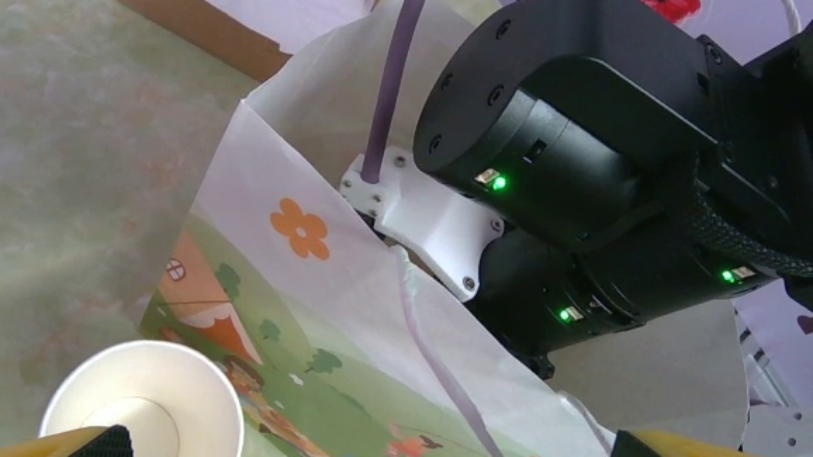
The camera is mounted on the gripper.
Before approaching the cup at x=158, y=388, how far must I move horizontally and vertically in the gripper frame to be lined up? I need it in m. left 0.126 m and down 0.159 m
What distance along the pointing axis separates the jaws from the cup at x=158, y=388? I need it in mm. about 173 mm
